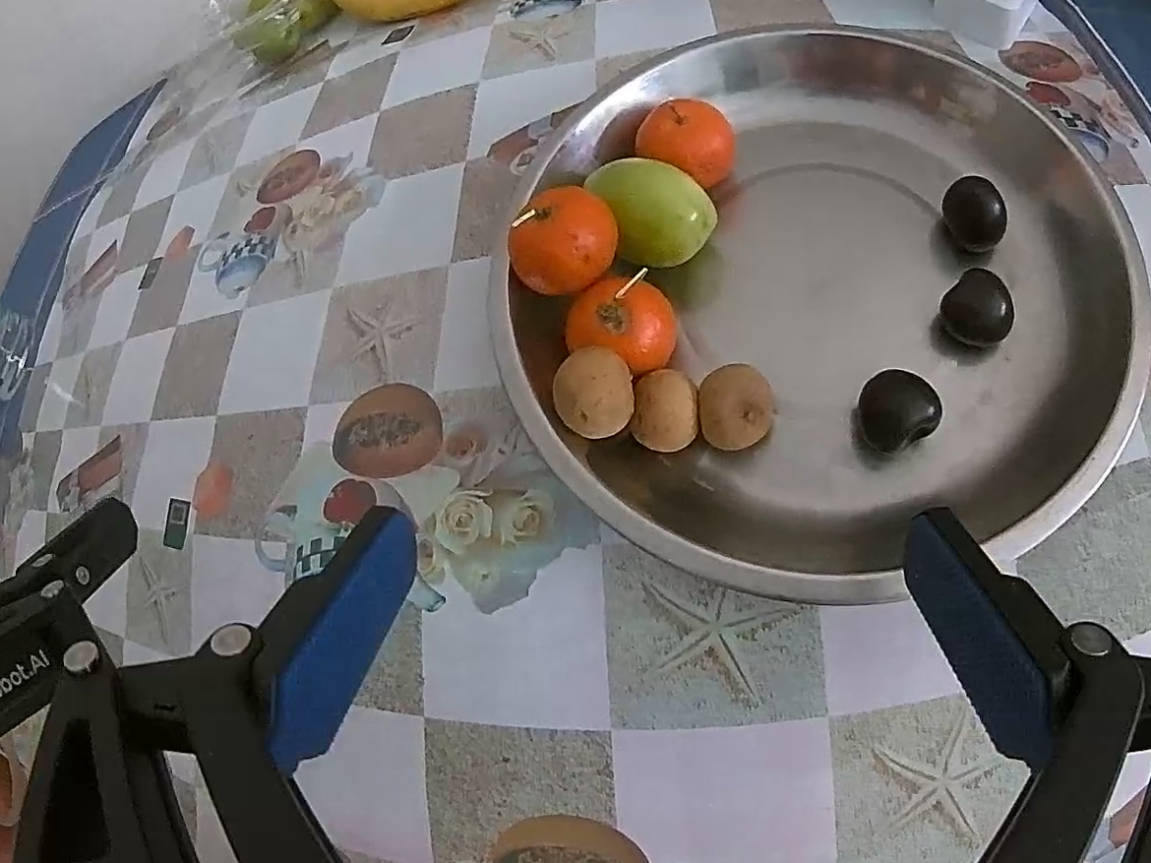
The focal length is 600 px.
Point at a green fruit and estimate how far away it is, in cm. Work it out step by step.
Position in the image: (666, 215)
Endpoints: (630, 158), (682, 262)
Apparent size = √((682 − 630)² + (262 − 158)²) = 116 px
True size ≈ 4.3 cm
Depth = focal length × true size ÷ apparent size = 600 × 4.3 ÷ 116 = 22.2 cm
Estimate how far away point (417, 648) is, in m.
0.181
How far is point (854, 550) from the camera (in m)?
0.164
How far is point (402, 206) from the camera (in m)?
0.279
